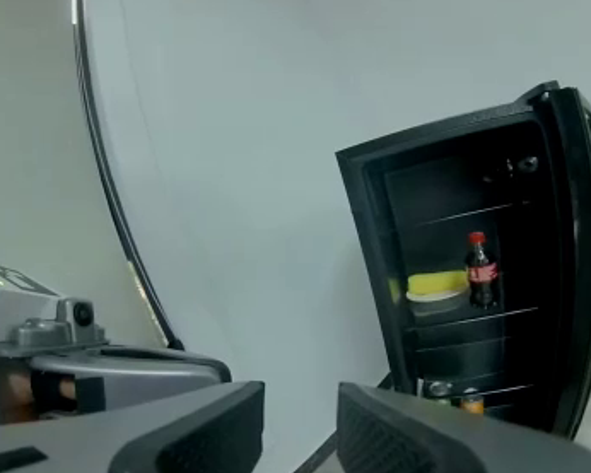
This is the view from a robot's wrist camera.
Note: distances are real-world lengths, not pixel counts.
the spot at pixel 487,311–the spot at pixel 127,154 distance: 91.1cm
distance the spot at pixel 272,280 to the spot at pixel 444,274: 50.2cm
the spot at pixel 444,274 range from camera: 60.1cm
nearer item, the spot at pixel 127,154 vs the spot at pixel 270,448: The spot at pixel 127,154
